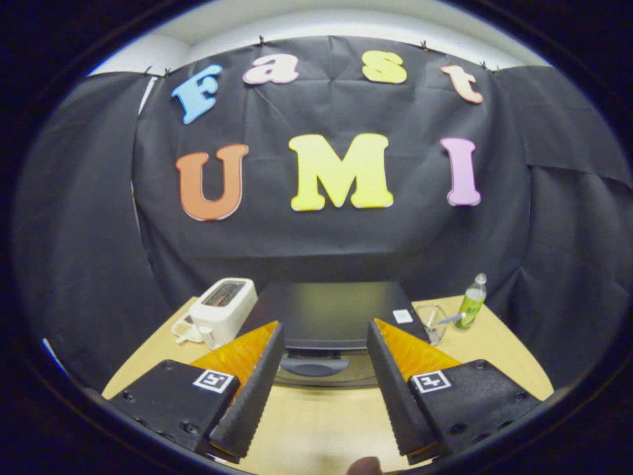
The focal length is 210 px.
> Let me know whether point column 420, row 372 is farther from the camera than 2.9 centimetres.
Yes
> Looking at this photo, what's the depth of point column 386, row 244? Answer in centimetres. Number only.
74.9
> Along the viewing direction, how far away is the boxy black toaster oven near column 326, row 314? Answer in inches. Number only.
13.8
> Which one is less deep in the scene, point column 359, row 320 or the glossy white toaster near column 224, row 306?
point column 359, row 320
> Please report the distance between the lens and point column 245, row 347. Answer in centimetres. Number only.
10.5
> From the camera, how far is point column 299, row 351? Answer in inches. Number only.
10.6
